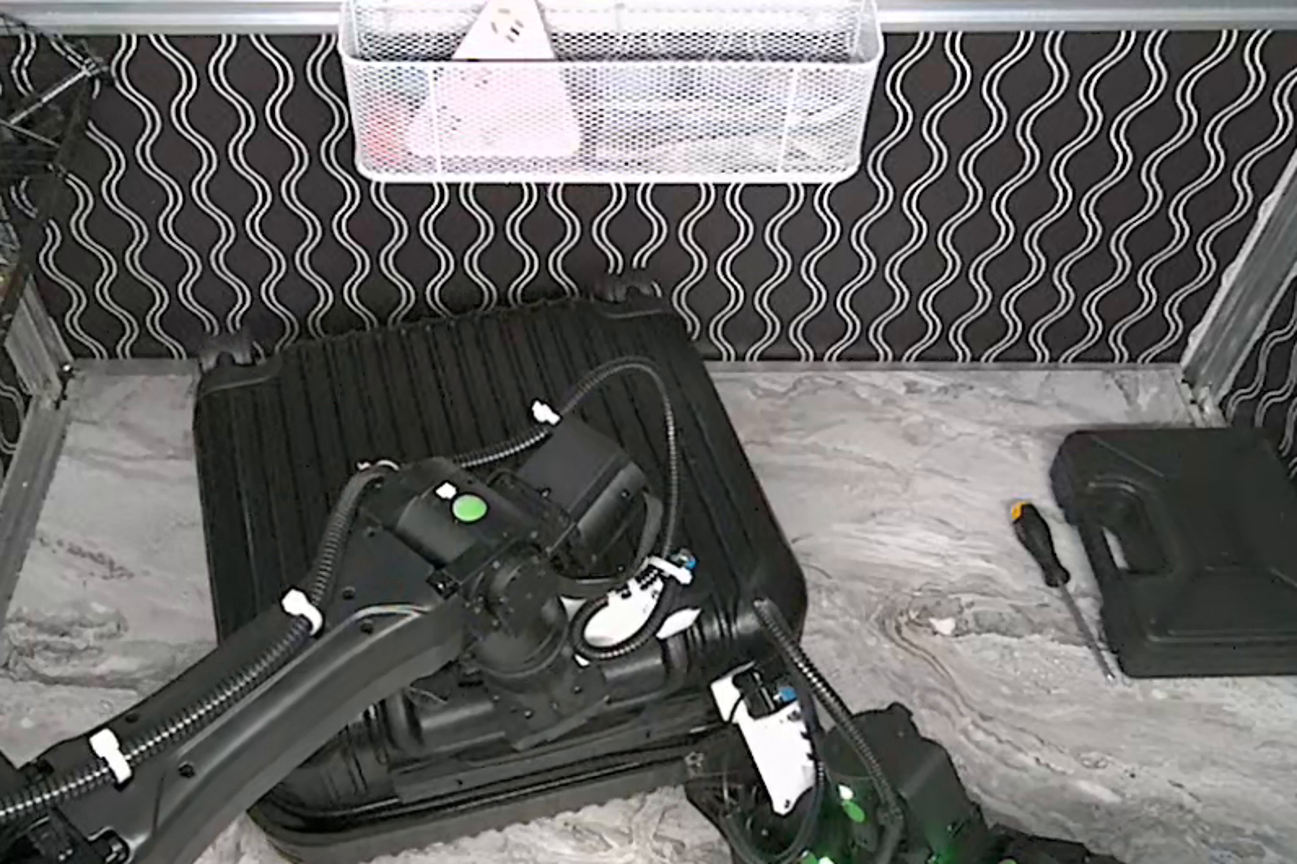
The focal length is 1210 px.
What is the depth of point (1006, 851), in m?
0.675
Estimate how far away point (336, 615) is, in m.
0.513
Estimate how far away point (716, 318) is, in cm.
122.4
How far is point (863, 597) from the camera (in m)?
1.056
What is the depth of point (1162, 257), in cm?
116.8
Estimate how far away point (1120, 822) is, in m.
0.928
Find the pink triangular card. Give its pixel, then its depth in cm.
(503, 96), 88.5 cm
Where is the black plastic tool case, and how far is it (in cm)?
(1203, 549), 102.0 cm
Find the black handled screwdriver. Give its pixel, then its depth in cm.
(1035, 531), 107.7 cm
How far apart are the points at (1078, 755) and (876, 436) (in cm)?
35.4
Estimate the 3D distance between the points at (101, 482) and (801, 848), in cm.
74.1
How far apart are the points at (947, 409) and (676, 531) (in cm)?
59.0
